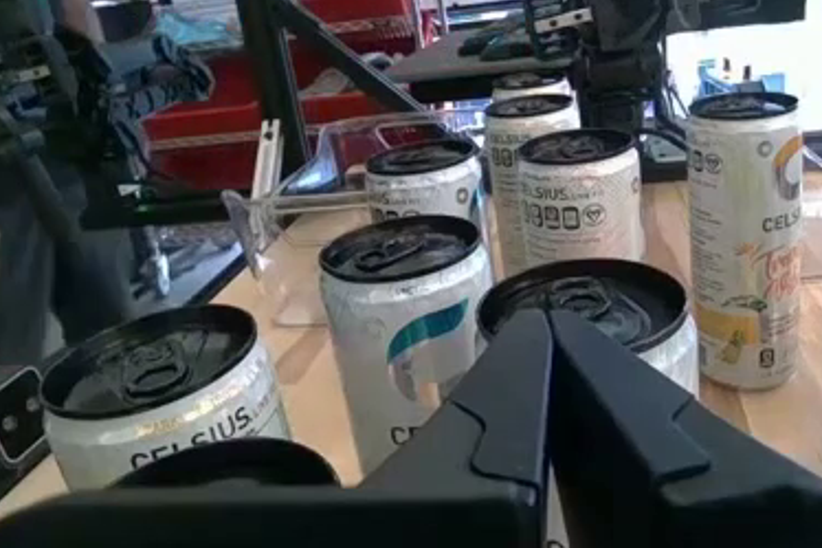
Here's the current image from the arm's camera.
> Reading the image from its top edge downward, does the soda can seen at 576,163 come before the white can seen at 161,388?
yes
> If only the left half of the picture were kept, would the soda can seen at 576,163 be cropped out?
yes
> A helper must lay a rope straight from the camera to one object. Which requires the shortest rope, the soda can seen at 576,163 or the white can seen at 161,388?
the white can
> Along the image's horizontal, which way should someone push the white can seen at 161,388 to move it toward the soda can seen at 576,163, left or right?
right
